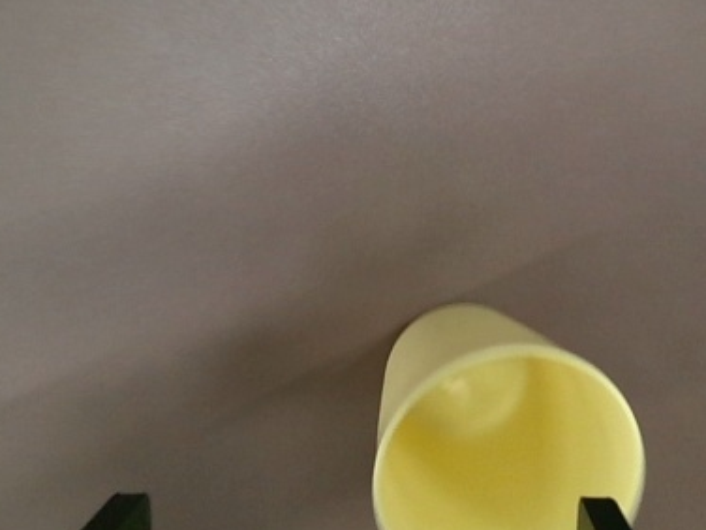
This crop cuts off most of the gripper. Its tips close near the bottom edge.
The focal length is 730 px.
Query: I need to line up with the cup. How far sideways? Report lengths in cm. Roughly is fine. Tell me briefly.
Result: It comes to 4 centimetres right.
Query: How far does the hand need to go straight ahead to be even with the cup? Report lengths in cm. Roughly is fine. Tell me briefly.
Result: About 11 centimetres, forward only.
